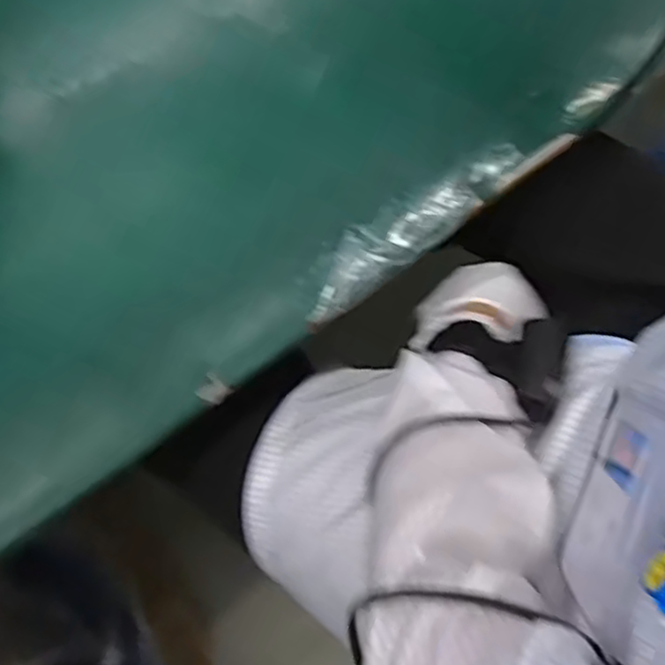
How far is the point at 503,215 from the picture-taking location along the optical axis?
56.3cm

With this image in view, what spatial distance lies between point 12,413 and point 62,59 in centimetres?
28.1

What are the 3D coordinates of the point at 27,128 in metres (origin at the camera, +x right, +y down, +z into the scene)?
(-0.241, -0.162, 0.506)

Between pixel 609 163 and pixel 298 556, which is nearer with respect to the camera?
pixel 298 556

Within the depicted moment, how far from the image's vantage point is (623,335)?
0.523 m

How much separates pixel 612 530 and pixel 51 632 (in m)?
0.701

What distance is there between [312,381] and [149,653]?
0.395 m

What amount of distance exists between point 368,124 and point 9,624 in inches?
26.43

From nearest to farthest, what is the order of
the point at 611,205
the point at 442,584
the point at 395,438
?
1. the point at 442,584
2. the point at 395,438
3. the point at 611,205

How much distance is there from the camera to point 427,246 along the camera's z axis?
517 millimetres

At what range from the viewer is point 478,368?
18.84 inches

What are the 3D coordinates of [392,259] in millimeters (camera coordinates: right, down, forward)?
(43, -56, 512)

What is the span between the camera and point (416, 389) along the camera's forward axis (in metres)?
0.464

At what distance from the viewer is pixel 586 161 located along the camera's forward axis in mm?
599

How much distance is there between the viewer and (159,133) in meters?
0.530

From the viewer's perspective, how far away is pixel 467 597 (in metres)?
0.329

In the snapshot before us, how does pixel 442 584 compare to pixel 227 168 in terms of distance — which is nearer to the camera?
pixel 442 584

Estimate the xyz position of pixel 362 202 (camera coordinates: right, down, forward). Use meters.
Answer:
(0.023, -0.106, 0.548)

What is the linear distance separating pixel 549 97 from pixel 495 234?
0.121 m

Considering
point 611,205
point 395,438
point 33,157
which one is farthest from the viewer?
point 611,205

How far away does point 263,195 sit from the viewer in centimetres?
53.9

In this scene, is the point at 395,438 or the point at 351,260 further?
the point at 351,260

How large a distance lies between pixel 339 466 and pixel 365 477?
0.021 meters
